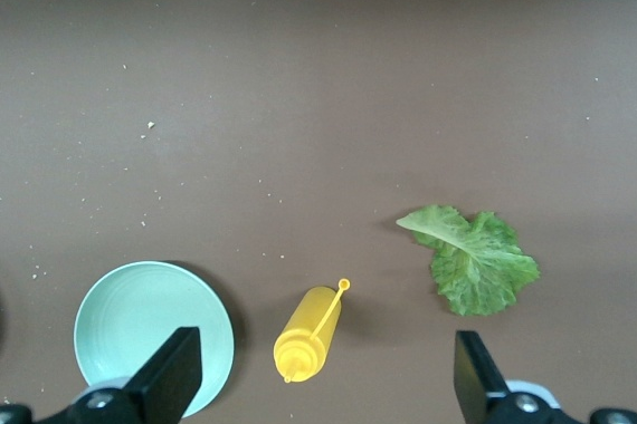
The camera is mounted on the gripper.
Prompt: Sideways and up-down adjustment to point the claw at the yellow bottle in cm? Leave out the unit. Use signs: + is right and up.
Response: [-3.8, -10.8]

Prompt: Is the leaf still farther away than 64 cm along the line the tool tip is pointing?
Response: No

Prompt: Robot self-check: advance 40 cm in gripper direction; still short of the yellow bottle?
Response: No

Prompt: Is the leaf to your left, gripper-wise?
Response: No

